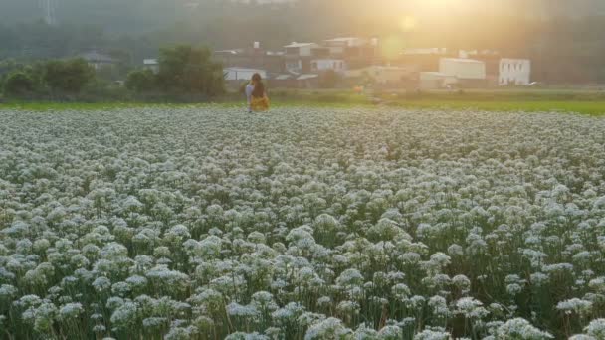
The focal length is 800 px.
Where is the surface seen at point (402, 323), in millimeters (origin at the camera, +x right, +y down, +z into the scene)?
(755, 1160, 6074)

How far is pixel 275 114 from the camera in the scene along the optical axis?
3297 cm

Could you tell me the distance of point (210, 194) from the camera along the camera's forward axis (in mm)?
12844

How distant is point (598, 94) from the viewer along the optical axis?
56969 millimetres

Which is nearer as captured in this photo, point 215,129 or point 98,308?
point 98,308

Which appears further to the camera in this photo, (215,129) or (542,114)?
(542,114)

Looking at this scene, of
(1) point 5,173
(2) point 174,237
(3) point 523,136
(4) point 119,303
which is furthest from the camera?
(3) point 523,136

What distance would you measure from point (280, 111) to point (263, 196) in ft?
79.4

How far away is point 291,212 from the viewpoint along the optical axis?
10.9 metres

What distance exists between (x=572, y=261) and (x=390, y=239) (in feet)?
7.07

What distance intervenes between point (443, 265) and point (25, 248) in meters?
4.45

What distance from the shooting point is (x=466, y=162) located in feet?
53.5

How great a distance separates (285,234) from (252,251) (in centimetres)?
158

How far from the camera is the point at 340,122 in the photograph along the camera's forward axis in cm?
2936

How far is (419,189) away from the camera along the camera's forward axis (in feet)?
39.0

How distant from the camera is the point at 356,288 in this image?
7094 millimetres

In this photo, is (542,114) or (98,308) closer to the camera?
(98,308)

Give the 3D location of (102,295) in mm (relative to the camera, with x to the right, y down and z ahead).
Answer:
(-1855, 1170, 7484)

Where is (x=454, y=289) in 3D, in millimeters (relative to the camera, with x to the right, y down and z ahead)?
(1589, 1256, 8430)

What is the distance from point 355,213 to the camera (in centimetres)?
1095

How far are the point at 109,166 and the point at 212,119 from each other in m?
14.5

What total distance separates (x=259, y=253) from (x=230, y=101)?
4939 cm

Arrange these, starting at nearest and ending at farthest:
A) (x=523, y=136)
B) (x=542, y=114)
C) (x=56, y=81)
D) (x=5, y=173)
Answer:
(x=5, y=173) → (x=523, y=136) → (x=542, y=114) → (x=56, y=81)
